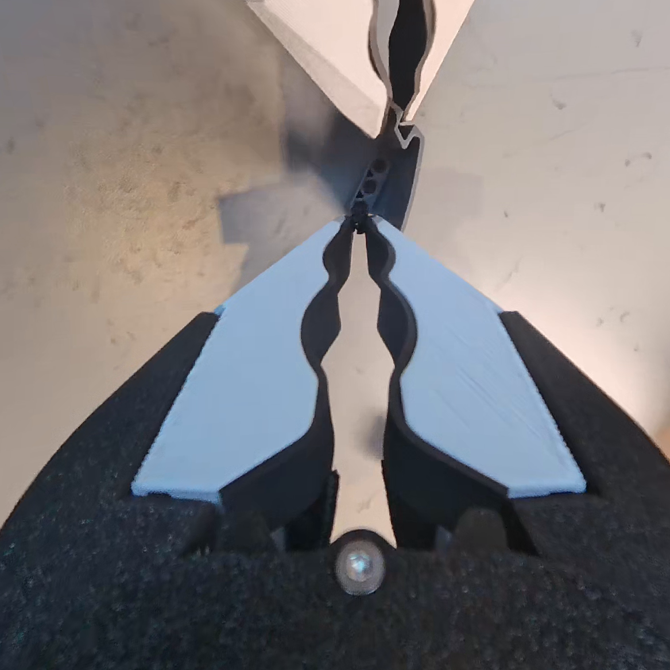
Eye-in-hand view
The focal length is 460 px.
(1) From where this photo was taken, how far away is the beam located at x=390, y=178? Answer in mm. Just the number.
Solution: 150
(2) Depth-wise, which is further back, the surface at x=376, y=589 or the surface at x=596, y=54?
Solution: surface at x=596, y=54
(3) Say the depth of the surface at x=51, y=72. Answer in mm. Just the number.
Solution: 133
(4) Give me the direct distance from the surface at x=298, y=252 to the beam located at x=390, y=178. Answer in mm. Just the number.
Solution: 56
